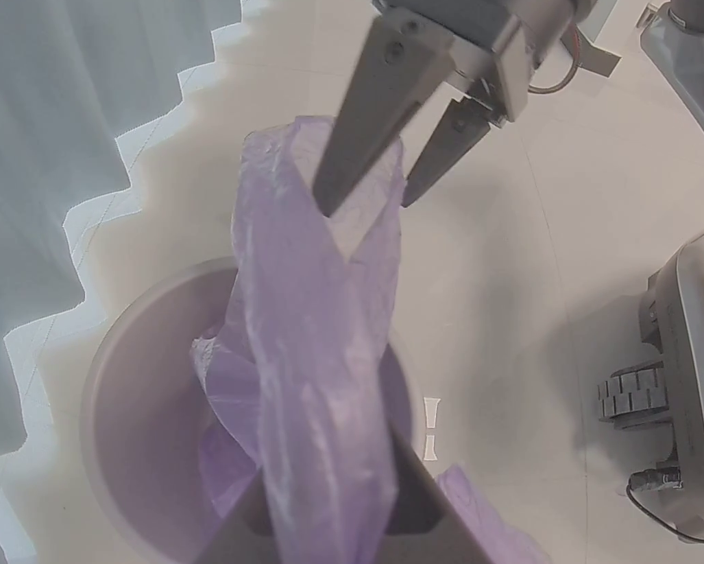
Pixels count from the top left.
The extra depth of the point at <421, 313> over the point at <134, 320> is 13 in.
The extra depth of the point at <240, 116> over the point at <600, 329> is 4 in.
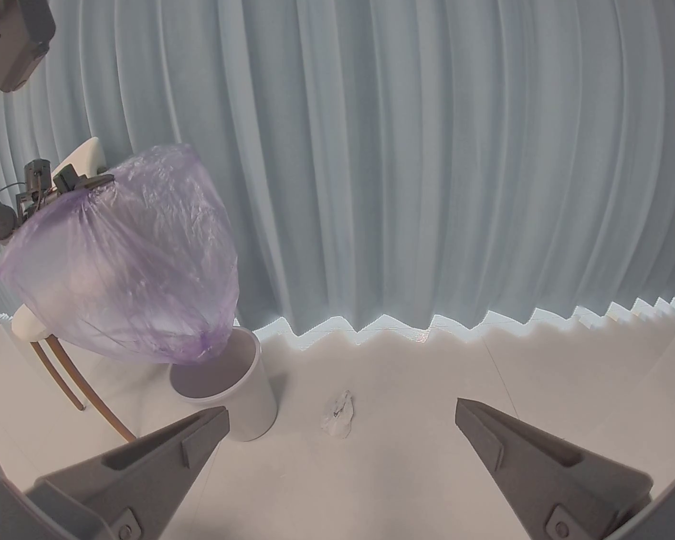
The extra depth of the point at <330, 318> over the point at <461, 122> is 17 in.
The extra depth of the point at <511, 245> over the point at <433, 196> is 4 in.
